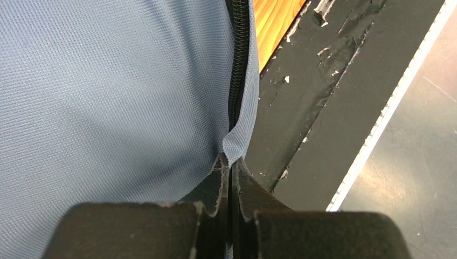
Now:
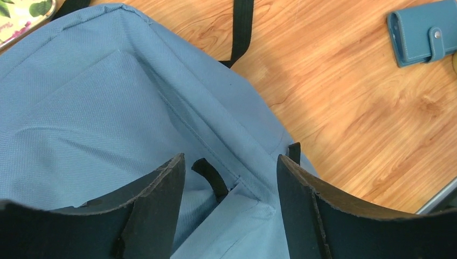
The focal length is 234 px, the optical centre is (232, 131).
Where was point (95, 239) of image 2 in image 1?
on the gripper
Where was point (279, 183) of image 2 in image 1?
on the gripper
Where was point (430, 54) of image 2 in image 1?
out of view
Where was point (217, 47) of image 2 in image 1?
out of view
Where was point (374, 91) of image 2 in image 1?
out of view
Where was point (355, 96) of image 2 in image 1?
out of view
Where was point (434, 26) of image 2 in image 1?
out of view
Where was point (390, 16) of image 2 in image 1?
out of view
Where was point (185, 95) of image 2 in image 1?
out of view
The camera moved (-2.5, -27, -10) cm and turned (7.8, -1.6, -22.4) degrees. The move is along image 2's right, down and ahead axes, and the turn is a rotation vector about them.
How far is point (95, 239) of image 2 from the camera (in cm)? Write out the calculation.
In image 1: it moves with the camera, so can't triangulate
Estimated depth ≈ 5.2 cm
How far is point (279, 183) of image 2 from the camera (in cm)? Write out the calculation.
In image 1: it moves with the camera, so can't triangulate
Estimated depth ≈ 13.8 cm
